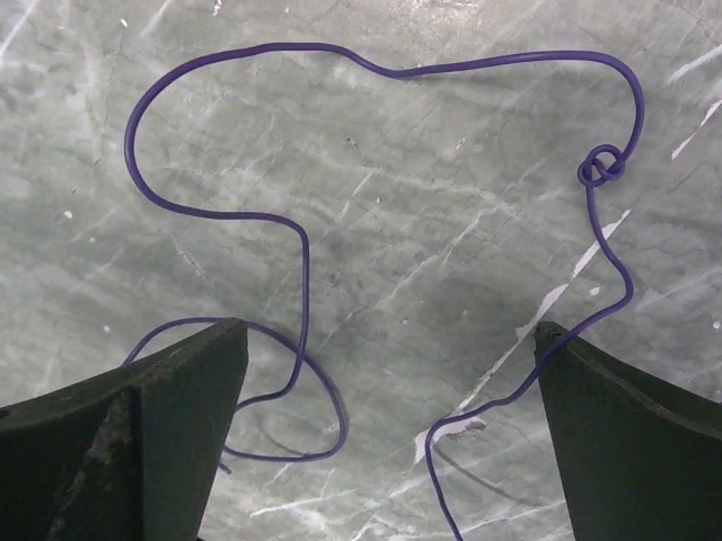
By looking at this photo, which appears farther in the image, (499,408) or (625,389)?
(499,408)

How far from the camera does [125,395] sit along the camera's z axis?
3.58 inches

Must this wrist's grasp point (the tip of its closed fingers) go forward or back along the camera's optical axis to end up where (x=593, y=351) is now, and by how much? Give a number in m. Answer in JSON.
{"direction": "back", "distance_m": 0.040}

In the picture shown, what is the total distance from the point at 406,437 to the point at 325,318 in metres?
0.054

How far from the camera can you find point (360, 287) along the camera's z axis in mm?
158

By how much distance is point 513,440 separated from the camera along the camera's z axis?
0.544 feet

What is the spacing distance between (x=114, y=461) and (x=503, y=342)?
11.0cm

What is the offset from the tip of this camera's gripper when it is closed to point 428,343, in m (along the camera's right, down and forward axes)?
(0.014, 0.006, 0.011)

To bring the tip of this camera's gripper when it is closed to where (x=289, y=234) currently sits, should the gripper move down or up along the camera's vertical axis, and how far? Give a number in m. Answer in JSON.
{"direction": "up", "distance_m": 0.029}

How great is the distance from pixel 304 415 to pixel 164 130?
0.108m

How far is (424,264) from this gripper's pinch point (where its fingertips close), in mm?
23

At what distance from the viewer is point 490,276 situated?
0.145 m

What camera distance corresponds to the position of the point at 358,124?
0.455 feet

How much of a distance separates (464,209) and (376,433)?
3.56 inches

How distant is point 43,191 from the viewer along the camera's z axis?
0.576 ft

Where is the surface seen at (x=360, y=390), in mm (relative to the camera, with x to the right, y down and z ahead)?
(0, 42, 174)

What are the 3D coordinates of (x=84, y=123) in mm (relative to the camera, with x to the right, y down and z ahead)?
(-87, -46, 161)

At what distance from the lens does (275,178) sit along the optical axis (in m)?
0.151

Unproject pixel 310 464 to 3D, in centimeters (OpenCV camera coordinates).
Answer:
(-1.9, 7.6, 19.4)

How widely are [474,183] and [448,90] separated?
26 mm

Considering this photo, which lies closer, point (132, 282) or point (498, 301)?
point (498, 301)

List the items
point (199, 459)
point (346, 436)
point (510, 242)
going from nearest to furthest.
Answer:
point (199, 459)
point (510, 242)
point (346, 436)

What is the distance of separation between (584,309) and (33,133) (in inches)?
7.24

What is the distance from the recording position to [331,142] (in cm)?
14.3

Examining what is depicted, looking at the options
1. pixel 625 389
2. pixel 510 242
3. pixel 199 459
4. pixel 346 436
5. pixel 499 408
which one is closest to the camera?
pixel 625 389

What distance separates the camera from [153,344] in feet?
0.623

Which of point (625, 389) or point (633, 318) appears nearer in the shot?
point (625, 389)
